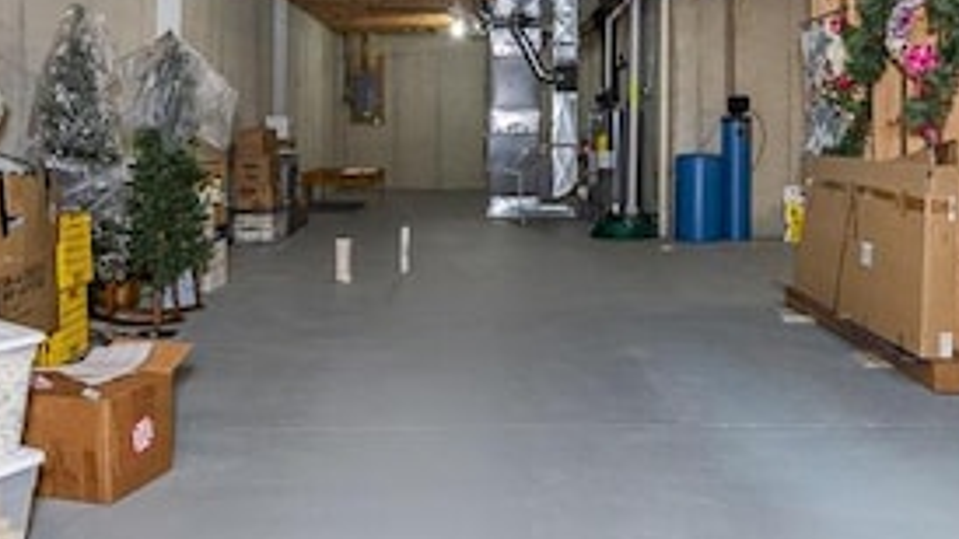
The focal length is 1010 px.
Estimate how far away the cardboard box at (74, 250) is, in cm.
451.6
